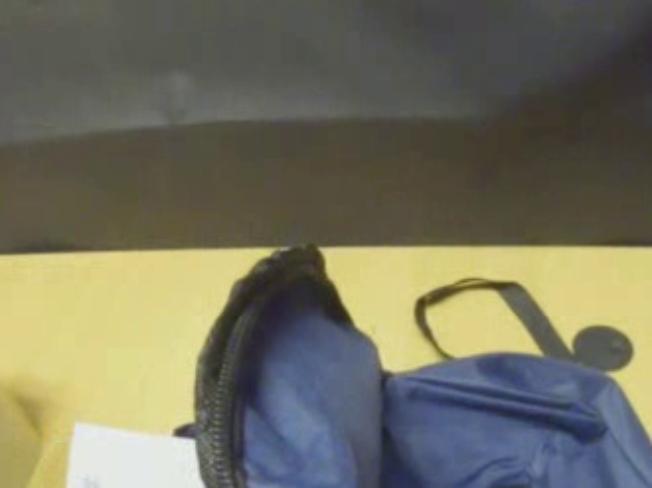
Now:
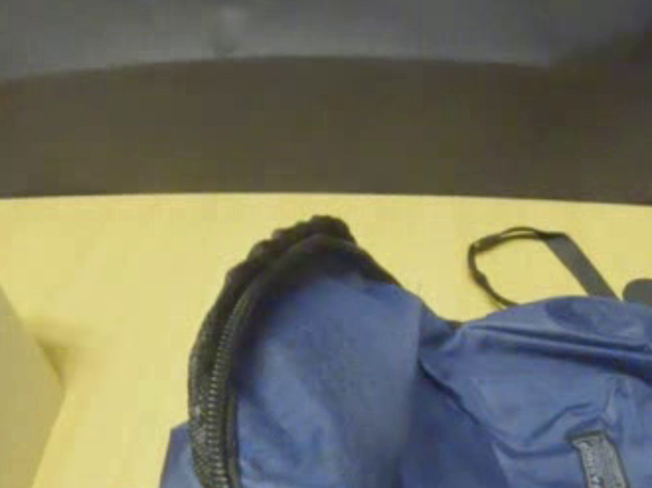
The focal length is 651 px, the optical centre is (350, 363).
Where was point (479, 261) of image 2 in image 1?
[427, 314]
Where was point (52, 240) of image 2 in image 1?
[36, 298]
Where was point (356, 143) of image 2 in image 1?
[309, 201]
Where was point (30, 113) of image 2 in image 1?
[9, 176]
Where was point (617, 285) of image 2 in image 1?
[567, 333]
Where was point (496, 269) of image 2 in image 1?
[443, 322]
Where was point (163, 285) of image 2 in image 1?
[131, 345]
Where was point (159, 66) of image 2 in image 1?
[119, 131]
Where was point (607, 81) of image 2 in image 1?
[550, 127]
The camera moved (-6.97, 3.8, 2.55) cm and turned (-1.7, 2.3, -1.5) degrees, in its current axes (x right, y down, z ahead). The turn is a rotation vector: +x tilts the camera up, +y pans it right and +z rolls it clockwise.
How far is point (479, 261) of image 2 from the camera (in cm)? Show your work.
In image 1: (427, 314)
Lens distortion: too large to triangulate
Depth: about 60.7 cm
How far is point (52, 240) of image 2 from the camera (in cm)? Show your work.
In image 1: (36, 298)
Lens distortion: too large to triangulate
Depth: about 70.7 cm
